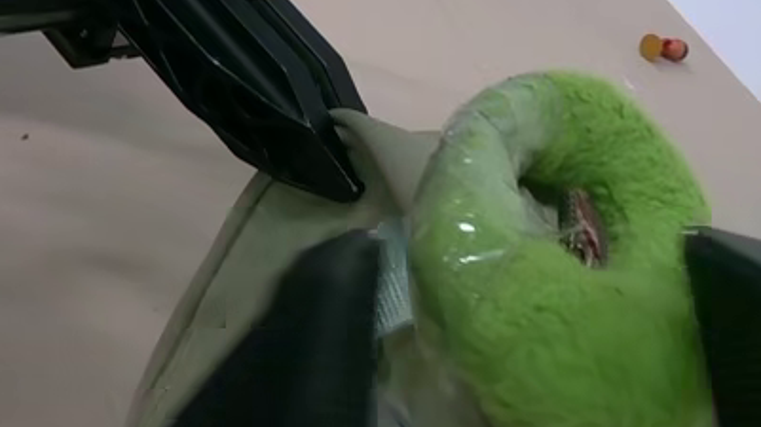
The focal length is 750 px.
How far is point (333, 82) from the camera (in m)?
0.163
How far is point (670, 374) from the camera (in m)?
0.096
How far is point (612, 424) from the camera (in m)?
0.093
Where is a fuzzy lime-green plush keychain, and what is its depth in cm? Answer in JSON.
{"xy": [558, 314], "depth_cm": 9.4}
